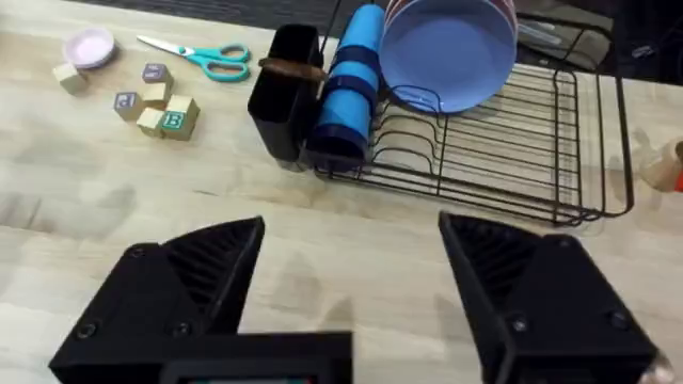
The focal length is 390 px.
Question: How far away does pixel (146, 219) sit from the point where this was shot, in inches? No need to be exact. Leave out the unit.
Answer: 21

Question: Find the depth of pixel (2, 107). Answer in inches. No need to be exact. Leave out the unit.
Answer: 23

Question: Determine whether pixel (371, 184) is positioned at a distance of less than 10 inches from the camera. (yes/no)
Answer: No

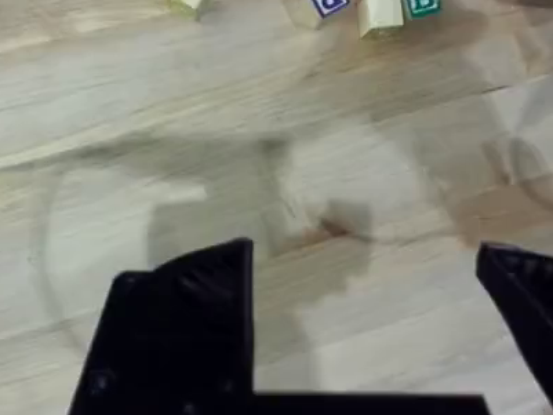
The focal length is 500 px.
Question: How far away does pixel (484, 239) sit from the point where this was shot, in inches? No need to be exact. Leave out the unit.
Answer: 19

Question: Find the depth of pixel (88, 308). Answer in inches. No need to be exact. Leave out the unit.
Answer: 17

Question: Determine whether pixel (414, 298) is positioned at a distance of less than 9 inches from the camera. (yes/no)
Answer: No

